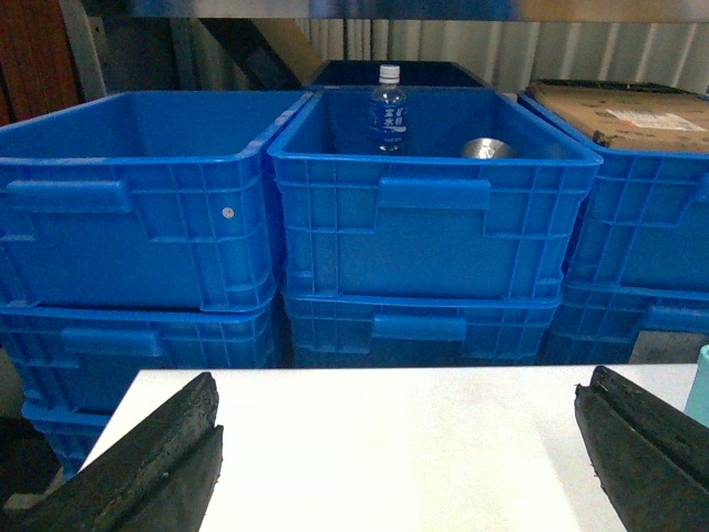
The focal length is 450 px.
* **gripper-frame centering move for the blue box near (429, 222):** 6.0 centimeters to the right, then 11.1 centimeters down.
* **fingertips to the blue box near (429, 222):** 36.1 centimeters.
